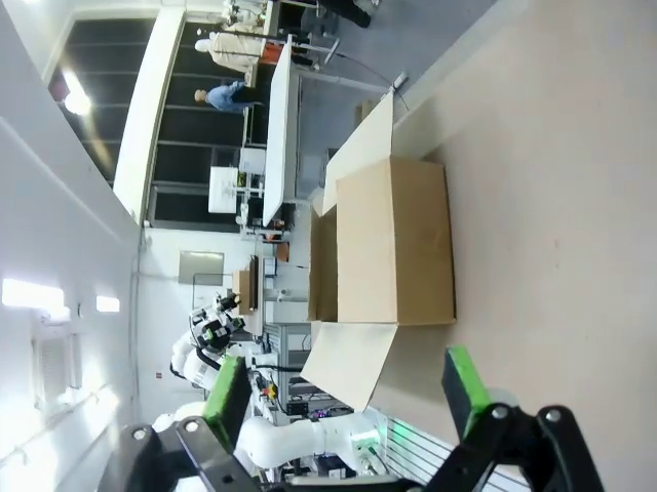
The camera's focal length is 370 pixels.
Query: Going by depth from the camera, is the spot at (410,345) the nearer one relative to the spot at (152,319)? Write 1 for yes and 0 for no.
Result: 1
Query: Could you check if the spot at (167,380) is closer to the camera than 11 feet? Write 1 for yes and 0 for no.
Result: 0
Query: Along the viewing direction, how far away is the spot at (78,412)?
Result: 8.8 feet
Query: Work out how far the spot at (177,222) is from the camera's viewpoint.
Result: 16.2 feet
Query: From the camera's point of view, which is nearer: the spot at (484,315) or the spot at (553,426)?
Result: the spot at (553,426)
Query: The spot at (78,412) and the spot at (152,319): distance?
Result: 7.2 feet
